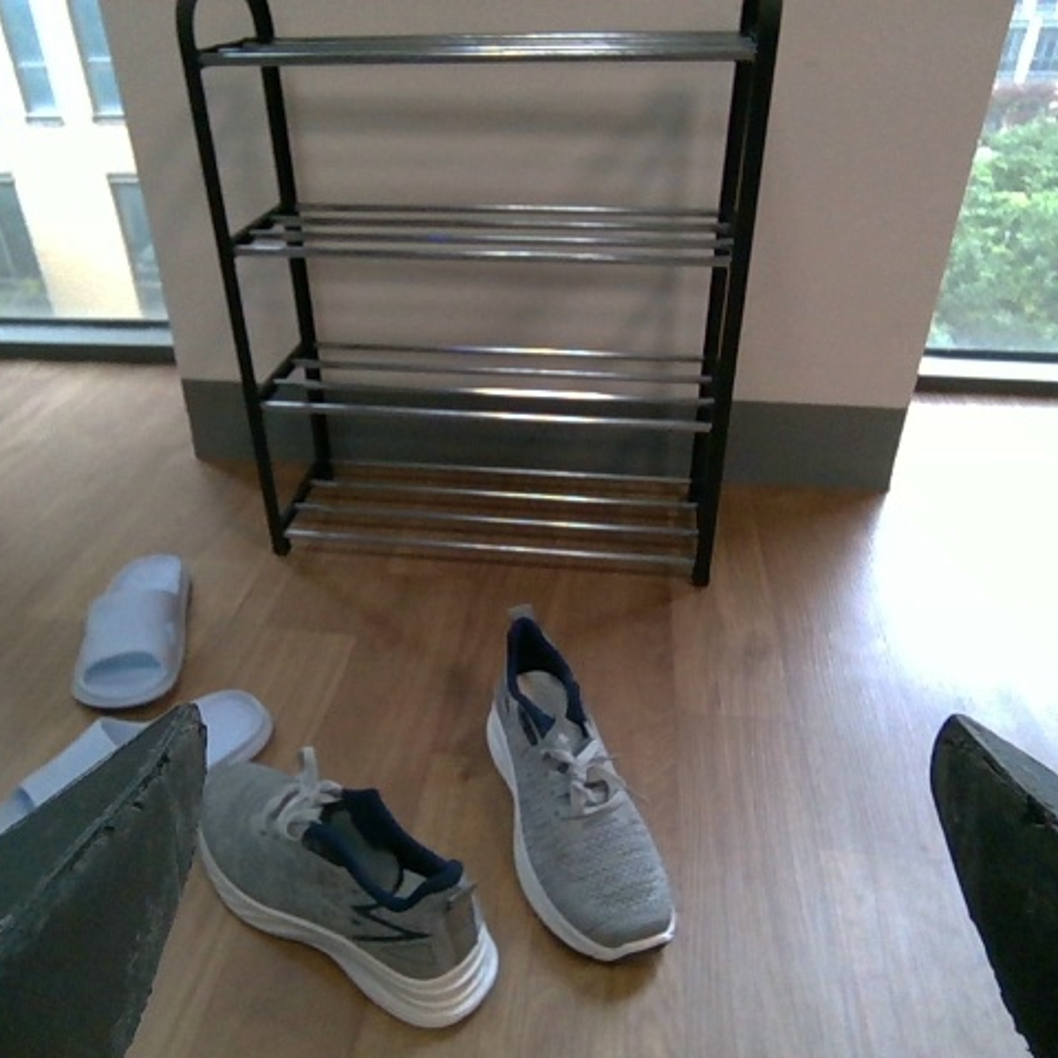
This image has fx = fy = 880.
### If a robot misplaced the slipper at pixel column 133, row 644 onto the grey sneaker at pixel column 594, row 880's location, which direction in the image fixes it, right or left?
Left

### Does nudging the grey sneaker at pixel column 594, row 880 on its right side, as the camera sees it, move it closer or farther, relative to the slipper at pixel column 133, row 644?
Closer

